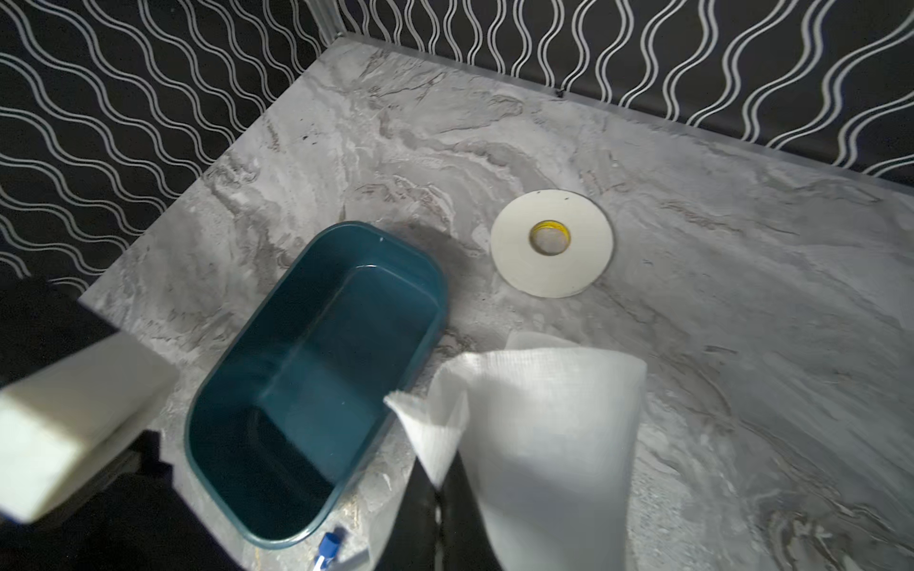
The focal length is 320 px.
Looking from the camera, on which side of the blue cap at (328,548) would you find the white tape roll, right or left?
right
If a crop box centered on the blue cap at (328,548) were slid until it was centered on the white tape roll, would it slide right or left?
right
